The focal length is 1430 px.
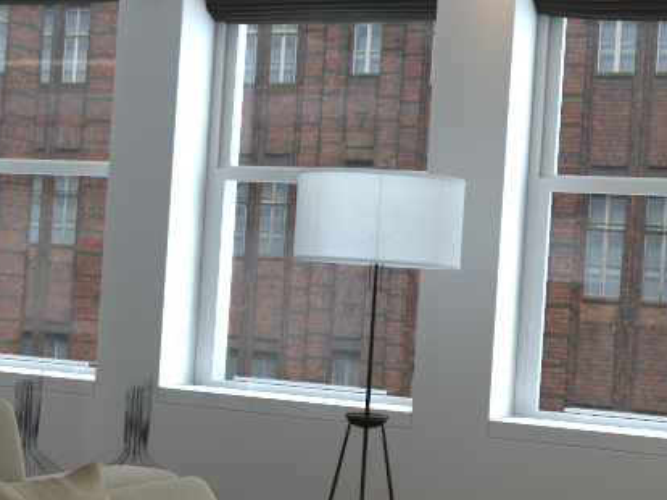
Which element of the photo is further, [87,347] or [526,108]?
[87,347]

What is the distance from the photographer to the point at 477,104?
6.74 m

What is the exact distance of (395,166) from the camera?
7329 millimetres

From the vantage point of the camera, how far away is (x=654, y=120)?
22.0 ft

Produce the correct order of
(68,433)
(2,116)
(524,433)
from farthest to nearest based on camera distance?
(2,116) > (68,433) > (524,433)

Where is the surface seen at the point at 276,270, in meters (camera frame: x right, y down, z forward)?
(-0.30, 0.11, 7.57)

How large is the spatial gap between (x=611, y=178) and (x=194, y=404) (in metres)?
2.40

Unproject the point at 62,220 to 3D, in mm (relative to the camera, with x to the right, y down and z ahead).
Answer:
(-1520, -166, 8211)

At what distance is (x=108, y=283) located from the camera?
301 inches

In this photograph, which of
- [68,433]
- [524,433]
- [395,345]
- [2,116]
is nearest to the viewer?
[524,433]

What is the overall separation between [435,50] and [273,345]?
181 centimetres

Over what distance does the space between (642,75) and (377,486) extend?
7.70 ft

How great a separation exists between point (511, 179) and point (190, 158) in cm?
183

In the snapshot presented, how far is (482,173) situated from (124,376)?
2.23 metres

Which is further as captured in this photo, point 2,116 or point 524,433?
point 2,116

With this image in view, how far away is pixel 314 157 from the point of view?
754 centimetres

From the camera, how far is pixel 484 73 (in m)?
6.73

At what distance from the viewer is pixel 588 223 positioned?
6803 millimetres

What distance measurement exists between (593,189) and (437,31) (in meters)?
1.06

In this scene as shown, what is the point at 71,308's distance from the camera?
26.7ft

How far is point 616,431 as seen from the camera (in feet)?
21.0

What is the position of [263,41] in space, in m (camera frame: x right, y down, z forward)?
(-0.37, -1.11, 7.72)

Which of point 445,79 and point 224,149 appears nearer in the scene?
point 445,79
